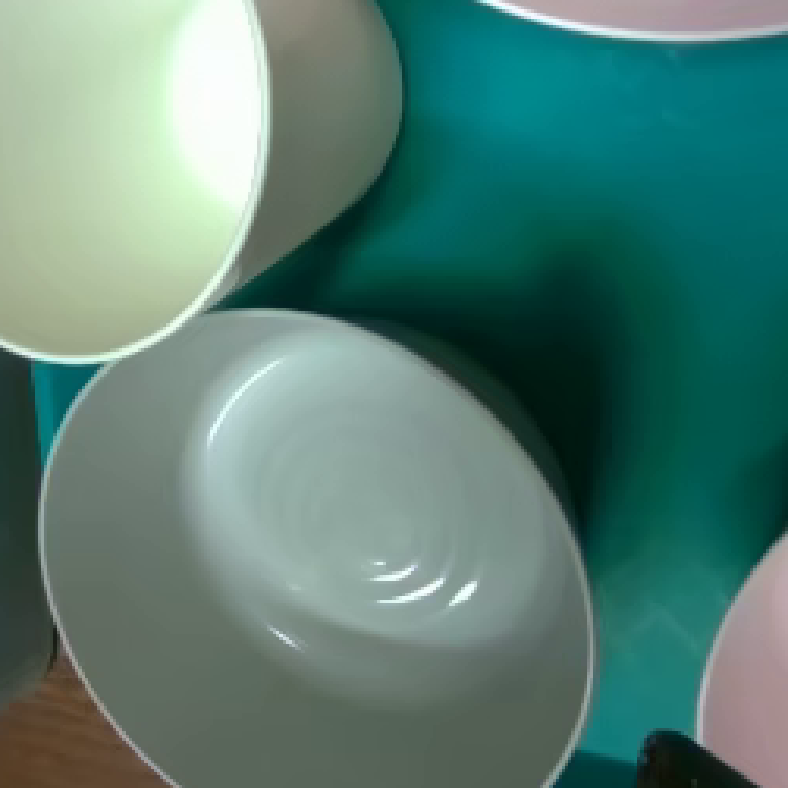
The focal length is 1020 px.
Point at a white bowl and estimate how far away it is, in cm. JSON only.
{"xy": [321, 588], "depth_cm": 25.1}
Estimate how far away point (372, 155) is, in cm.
19.9
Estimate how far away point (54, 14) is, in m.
0.177
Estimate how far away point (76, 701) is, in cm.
30.6
